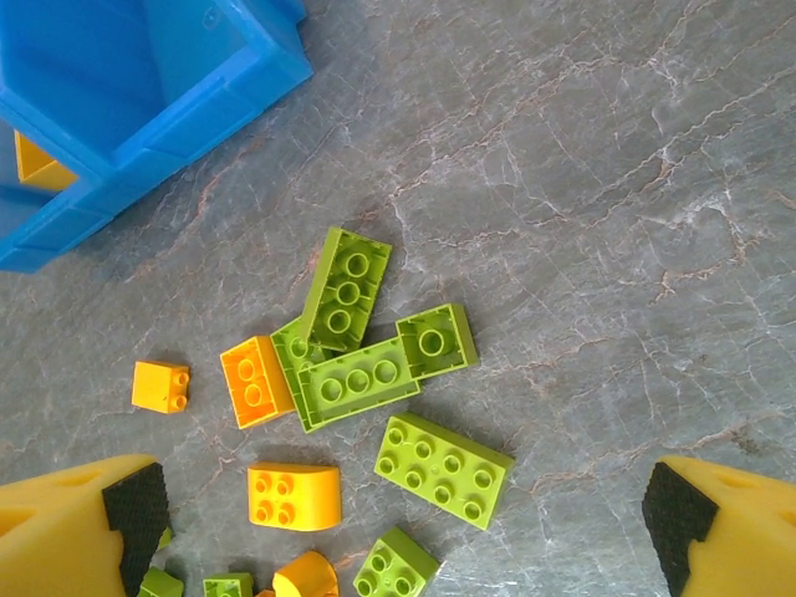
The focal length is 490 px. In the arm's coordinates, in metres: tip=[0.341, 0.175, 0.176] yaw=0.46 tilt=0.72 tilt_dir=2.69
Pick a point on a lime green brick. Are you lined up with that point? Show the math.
Lime green brick: at (427, 459)
Going straight down, the gripper lands at: (561, 396)
Error right in the picture ~ -0.060 m
Error up in the picture ~ -0.032 m
Picture right, in the arm's axes = (cos(yaw), sin(yaw)) = (cos(0.46), sin(0.46)) = (0.896, 0.444)
Picture up, in the arm's axes = (-sin(yaw), cos(yaw)) = (-0.444, 0.896)
Move = error right * picture right + error up * picture up = -0.060 * (0.896, 0.444) + (-0.032) * (-0.444, 0.896) = (-0.040, -0.055) m
Goal = tip + move = (0.341, 0.175) + (-0.040, -0.055) = (0.301, 0.120) m
Length of the move = sqrt((-0.040)**2 + (-0.055)**2) = 0.068 m
Lined up (within 0.02 m)? 0.068 >= 0.02, so no
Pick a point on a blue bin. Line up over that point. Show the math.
Blue bin: at (126, 87)
Going straight down, the gripper lands at: (561, 396)
Error right in the picture ~ -0.282 m
Error up in the picture ~ 0.205 m
Picture right, in the arm's axes = (cos(yaw), sin(yaw)) = (cos(0.46), sin(0.46)) = (0.896, 0.444)
Picture up, in the arm's axes = (-sin(yaw), cos(yaw)) = (-0.444, 0.896)
Move = error right * picture right + error up * picture up = -0.282 * (0.896, 0.444) + 0.205 * (-0.444, 0.896) = (-0.344, 0.058) m
Goal = tip + move = (0.341, 0.175) + (-0.344, 0.058) = (-0.003, 0.233) m
Length of the move = sqrt((-0.344)**2 + 0.058**2) = 0.349 m
Lined up to begin with (within 0.02 m)? 0.349 >= 0.02, so no
